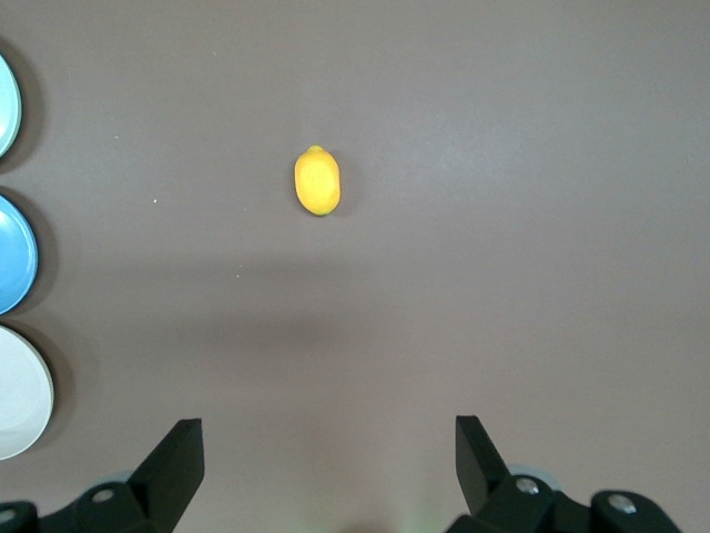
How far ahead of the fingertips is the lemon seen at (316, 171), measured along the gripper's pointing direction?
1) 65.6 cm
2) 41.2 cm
2)
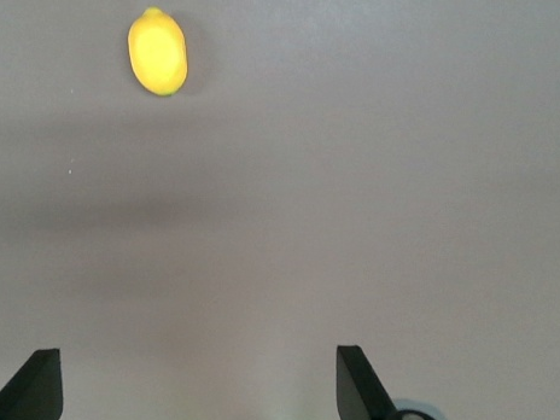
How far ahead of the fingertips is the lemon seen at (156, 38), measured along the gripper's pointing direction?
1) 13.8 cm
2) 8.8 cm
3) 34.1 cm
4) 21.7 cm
3)
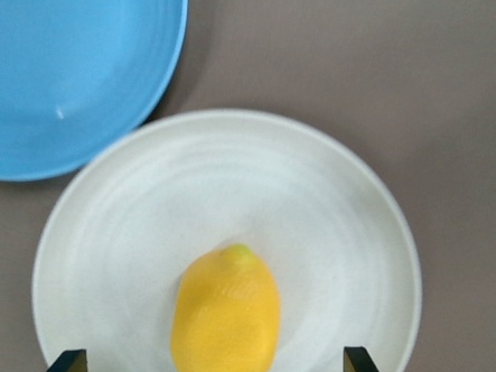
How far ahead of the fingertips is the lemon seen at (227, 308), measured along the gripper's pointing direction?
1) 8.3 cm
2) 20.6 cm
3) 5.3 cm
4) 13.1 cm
3)
